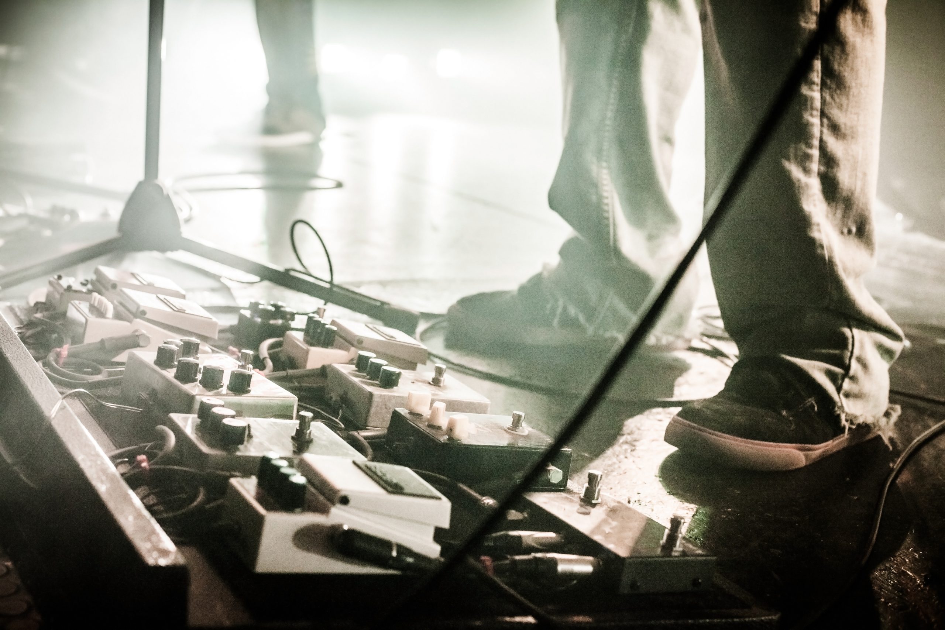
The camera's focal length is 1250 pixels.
Input: Measure the straight-line distance from the surface at (660, 245) to the tan shoe sole seen at (756, 448). Measure in m.
Output: Approximately 0.48 meters
Input: Between the surface at (551, 320) and the tan shoe sole seen at (756, 448), what's closest to the camera?
Output: The tan shoe sole seen at (756, 448)
Input: Is the surface at (602, 206) further back in the scene than the surface at (829, 319)?
Output: Yes
Input: Please compute the straight-line distance between the surface at (551, 320) and the surface at (602, 206). Measure in m.
Output: Approximately 0.18 meters
Input: What is the distance between the camera and the surface at (660, 245), in m?
Output: Approximately 1.75 meters
